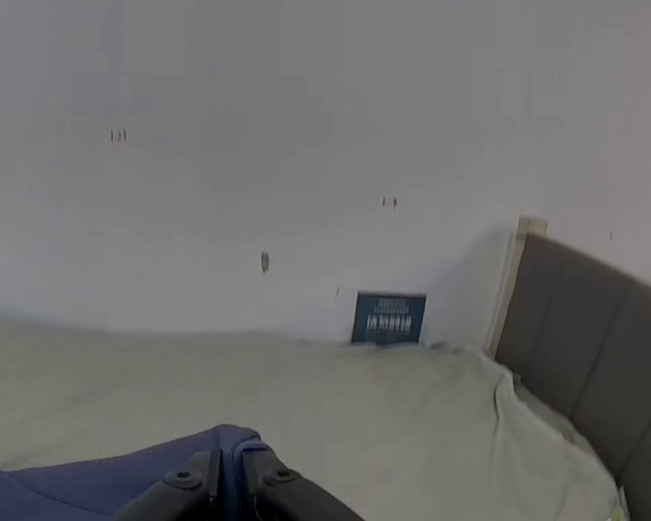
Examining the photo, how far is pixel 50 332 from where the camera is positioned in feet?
2.374

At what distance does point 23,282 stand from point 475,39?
4.213 ft

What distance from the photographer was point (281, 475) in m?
0.085

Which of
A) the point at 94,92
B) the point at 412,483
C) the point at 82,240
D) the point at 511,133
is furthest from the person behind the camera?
the point at 511,133

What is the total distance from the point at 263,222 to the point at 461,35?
65.3 cm

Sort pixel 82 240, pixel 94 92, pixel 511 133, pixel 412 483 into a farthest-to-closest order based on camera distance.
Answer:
pixel 511 133, pixel 82 240, pixel 94 92, pixel 412 483

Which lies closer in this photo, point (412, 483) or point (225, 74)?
point (412, 483)

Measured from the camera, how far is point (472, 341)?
983 millimetres

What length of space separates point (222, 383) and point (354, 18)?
0.807 meters

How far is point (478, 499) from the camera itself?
0.427 metres

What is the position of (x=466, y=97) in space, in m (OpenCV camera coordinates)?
(0.346, -0.378, 0.825)

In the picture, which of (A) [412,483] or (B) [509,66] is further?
(B) [509,66]

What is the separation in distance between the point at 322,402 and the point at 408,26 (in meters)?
0.809

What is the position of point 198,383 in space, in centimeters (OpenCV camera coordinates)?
(-22.5, 22.5, 63.8)

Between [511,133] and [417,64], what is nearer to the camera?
[417,64]

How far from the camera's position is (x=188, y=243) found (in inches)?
32.10

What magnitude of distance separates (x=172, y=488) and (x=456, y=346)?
0.920m

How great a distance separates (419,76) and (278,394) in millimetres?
733

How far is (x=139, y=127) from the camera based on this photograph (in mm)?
735

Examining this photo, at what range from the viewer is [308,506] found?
0.070 meters

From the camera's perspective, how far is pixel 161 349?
74.2 cm

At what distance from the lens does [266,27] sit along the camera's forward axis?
0.724 metres

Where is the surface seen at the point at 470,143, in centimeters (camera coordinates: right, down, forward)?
(35.3, -27.5, 85.4)
